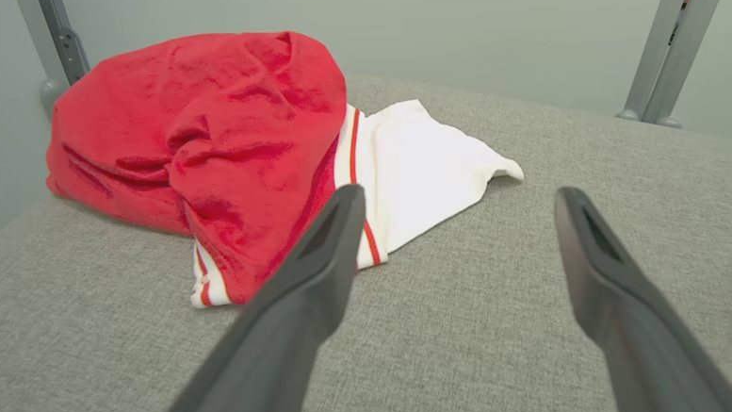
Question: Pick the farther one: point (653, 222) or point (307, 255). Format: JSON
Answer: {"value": "point (653, 222)"}

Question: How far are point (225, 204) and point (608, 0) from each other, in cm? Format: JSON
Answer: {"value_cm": 59.3}

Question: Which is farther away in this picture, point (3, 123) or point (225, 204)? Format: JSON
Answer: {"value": "point (3, 123)"}

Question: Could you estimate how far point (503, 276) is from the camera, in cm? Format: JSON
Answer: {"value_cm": 22.7}

